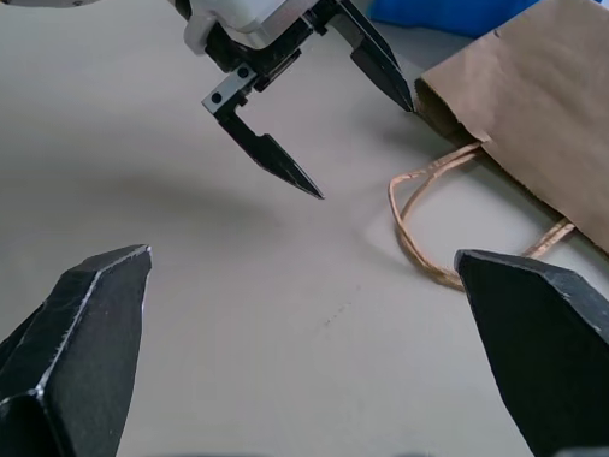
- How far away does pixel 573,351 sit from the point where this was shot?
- The camera is 0.073 metres from pixel 573,351.
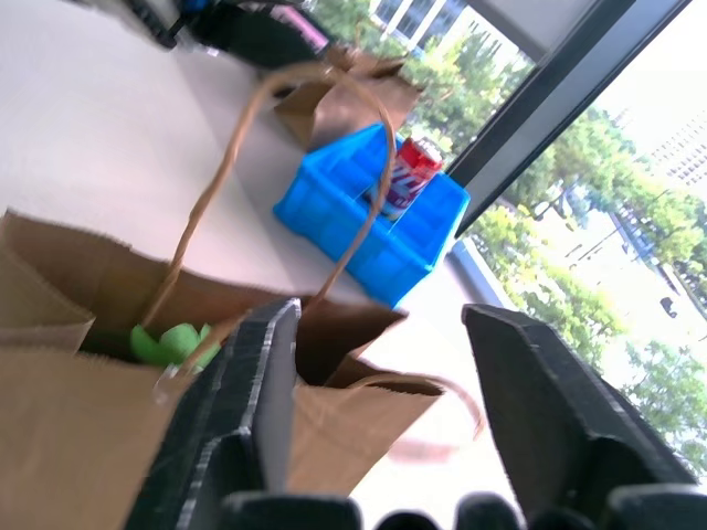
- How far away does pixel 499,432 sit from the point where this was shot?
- The camera is 0.084 metres from pixel 499,432.
